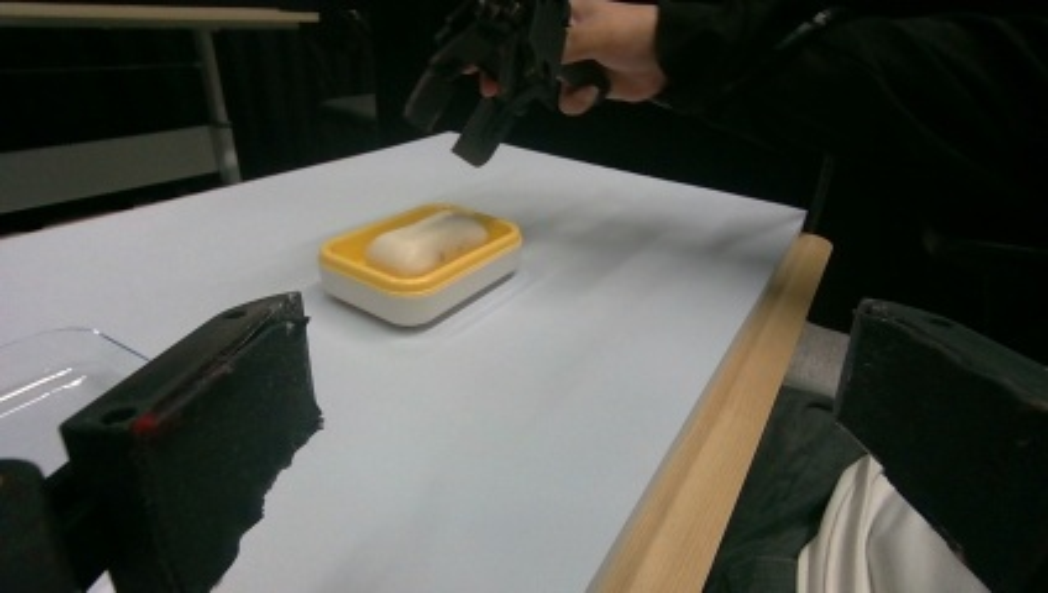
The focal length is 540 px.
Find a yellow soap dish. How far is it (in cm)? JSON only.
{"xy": [406, 300], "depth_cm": 31.5}
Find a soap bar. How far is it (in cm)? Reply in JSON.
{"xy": [421, 245], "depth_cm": 35.1}
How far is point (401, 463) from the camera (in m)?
0.24
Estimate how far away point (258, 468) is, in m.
0.08
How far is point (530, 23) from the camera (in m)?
0.32
